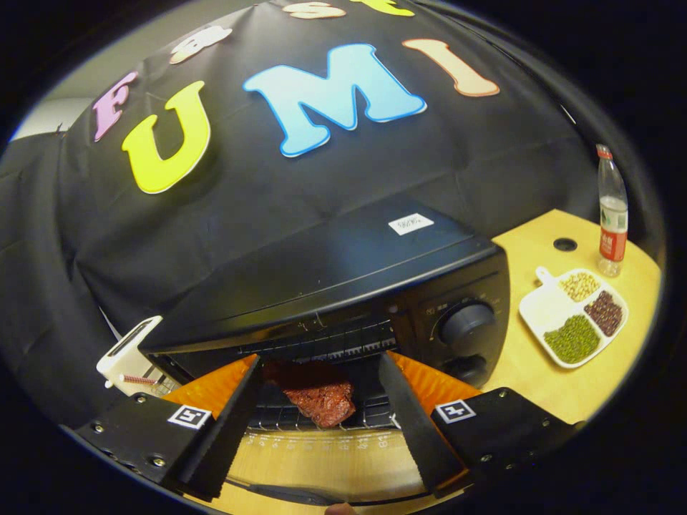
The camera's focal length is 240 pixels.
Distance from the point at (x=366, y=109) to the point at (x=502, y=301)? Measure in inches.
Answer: roughly 17.7 inches
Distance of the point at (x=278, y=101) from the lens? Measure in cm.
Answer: That's 36.4 centimeters.
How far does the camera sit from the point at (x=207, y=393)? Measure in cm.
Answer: About 7.9 centimeters from the camera.
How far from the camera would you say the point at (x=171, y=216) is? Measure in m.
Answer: Roughly 0.425 meters.
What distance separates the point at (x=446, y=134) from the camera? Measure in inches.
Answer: I'd estimate 15.2 inches.
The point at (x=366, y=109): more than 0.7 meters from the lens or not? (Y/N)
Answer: N
